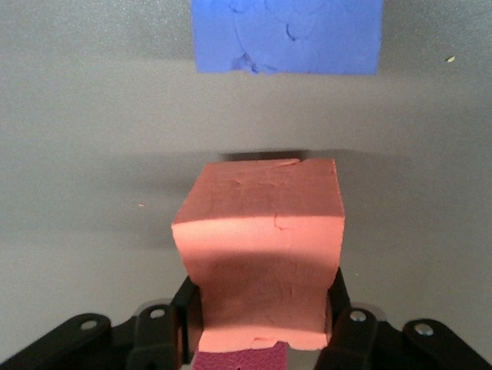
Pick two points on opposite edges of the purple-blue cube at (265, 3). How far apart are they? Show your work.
True span ≈ 6.0 cm
Edges: (191, 3), (382, 3)
Span in pixels = 382 − 191 = 191 px
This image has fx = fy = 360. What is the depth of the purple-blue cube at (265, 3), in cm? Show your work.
Depth = focal length × true span / span in pixels = 360 × 6.0 / 191 = 11.3 cm
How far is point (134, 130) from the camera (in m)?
0.188
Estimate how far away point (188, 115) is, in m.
0.185
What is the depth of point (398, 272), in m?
0.226
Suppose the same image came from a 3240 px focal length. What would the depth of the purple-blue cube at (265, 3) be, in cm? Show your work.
Depth = focal length × true span / span in pixels = 3240 × 6.0 / 191 = 101.8 cm
